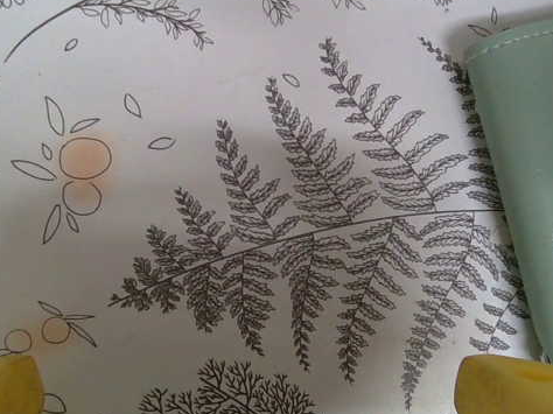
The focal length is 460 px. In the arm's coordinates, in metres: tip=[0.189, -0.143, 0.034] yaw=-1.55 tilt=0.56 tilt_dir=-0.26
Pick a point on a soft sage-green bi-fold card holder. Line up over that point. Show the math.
Soft sage-green bi-fold card holder: at (547, 78)
Going straight down, the gripper lands at: (249, 347)
Error right in the picture ≈ 0.080 m
Error up in the picture ≈ 0.070 m
Picture right, in the arm's axes = (cos(yaw), sin(yaw)) = (cos(-1.55), sin(-1.55)) = (0.021, -1.000)
Picture up, in the arm's axes = (-sin(yaw), cos(yaw)) = (1.000, 0.021)
Move = error right × picture right + error up × picture up = 0.080 × (0.021, -1.000) + 0.070 × (1.000, 0.021) = (0.072, -0.079) m
Target = tip + move = (0.189, -0.143) + (0.072, -0.079) = (0.261, -0.222) m
Distance to move = √(0.072² + (-0.079)²) = 0.107 m
Already lined up (within 0.02 m)? 0.107 ≥ 0.02, so no
